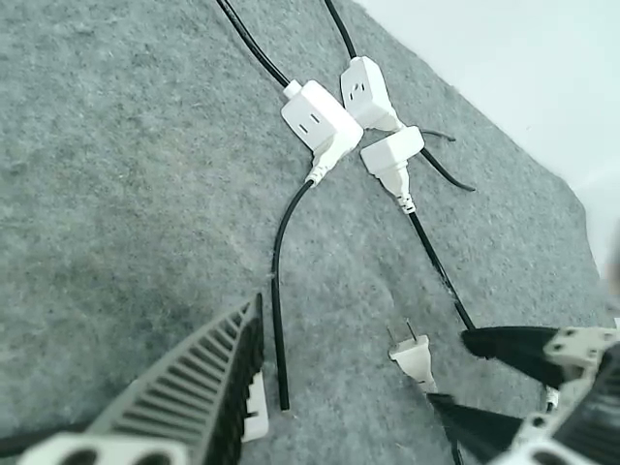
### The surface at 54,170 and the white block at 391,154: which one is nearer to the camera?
The surface at 54,170

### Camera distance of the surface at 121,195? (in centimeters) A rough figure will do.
Approximately 19 centimeters

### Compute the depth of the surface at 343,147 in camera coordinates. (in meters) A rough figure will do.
Approximately 0.28 meters

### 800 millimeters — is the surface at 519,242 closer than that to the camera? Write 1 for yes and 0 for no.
1

